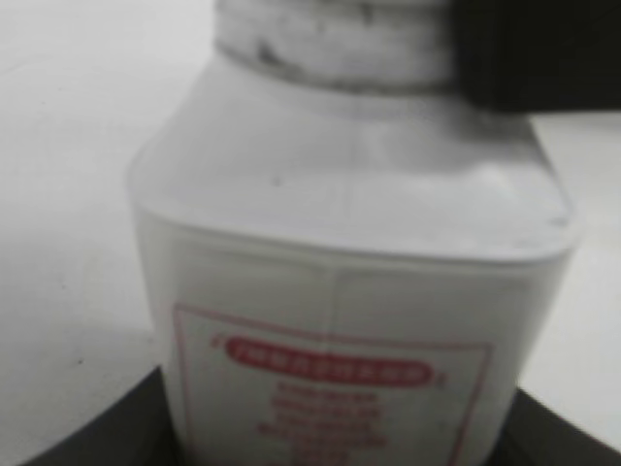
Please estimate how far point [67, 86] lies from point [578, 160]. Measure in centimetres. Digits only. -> 25
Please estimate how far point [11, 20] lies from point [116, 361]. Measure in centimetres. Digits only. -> 23
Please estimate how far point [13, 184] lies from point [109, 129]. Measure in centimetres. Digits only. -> 5
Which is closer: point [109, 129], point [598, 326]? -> point [598, 326]
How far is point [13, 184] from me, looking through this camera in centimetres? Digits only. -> 17
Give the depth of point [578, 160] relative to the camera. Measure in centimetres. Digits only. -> 23
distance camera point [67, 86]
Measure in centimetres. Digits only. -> 23
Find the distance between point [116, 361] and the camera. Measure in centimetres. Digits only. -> 13
